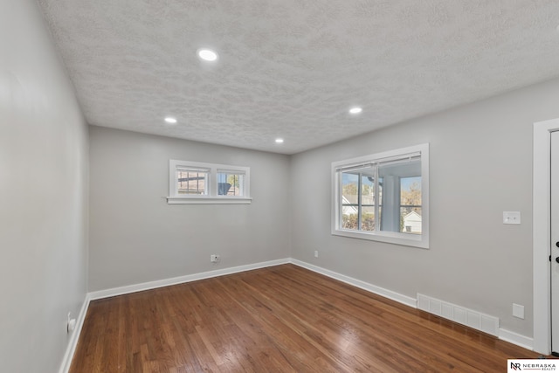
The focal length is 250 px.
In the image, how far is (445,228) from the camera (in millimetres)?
2949

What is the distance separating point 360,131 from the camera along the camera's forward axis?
3855mm

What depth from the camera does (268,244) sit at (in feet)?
17.3

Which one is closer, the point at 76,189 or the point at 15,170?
the point at 15,170

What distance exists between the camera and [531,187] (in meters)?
2.33

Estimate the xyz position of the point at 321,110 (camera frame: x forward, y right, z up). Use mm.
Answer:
(3004, 515, 924)

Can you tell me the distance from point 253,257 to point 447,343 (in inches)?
135

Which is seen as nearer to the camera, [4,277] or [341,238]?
[4,277]

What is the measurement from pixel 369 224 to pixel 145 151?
3.83 m

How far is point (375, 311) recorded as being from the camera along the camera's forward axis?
310 centimetres

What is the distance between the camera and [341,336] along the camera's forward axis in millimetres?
2533

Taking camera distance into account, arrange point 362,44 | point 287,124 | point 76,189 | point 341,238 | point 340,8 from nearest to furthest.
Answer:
point 340,8 < point 362,44 < point 76,189 < point 287,124 < point 341,238

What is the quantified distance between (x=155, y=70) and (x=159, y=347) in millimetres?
2553

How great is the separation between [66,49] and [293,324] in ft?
10.6

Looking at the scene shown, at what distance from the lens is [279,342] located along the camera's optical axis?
8.01 ft

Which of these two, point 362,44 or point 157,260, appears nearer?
point 362,44

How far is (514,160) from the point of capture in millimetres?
2441

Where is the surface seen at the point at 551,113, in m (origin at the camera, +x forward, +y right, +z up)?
(2.24, 2.47, 0.66)

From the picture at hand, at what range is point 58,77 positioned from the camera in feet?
6.09

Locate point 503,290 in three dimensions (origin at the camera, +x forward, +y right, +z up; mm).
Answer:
(2482, 2252, -1045)

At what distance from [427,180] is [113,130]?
4.50 meters

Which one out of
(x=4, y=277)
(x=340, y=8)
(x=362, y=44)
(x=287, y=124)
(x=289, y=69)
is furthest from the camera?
(x=287, y=124)

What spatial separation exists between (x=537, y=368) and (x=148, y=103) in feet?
14.6
